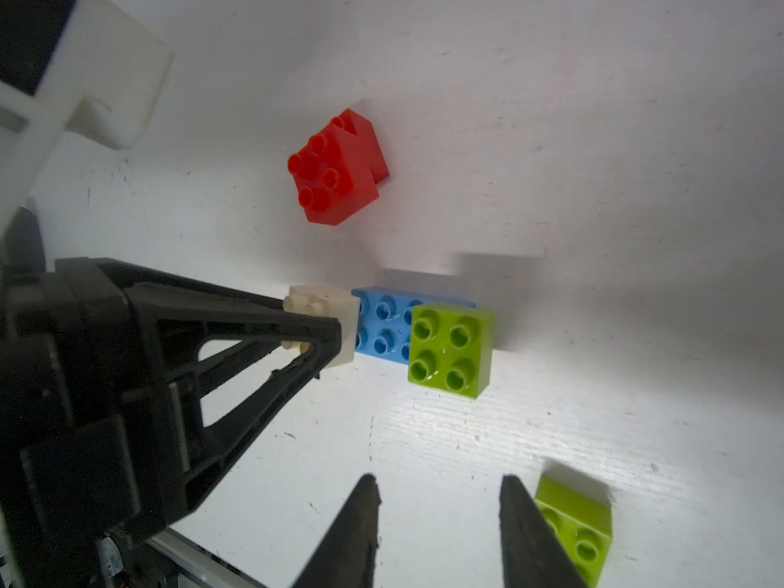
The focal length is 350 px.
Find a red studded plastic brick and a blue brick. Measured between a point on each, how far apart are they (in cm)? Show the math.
Red studded plastic brick: at (339, 168), depth ≈ 15.6 cm
Blue brick: at (387, 306), depth ≈ 17.0 cm
Offset in the image plane ≈ 6.1 cm
Depth offset = 17.0 − 15.6 = 1.4 cm
Total distance = √(offset in the image plane² + depth offset²) = √(6.1² + 1.4²) = 6.3 cm
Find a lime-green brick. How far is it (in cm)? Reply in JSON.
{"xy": [452, 330], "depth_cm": 13.9}
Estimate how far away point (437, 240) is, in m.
0.18
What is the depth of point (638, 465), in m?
0.15
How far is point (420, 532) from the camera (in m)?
0.20
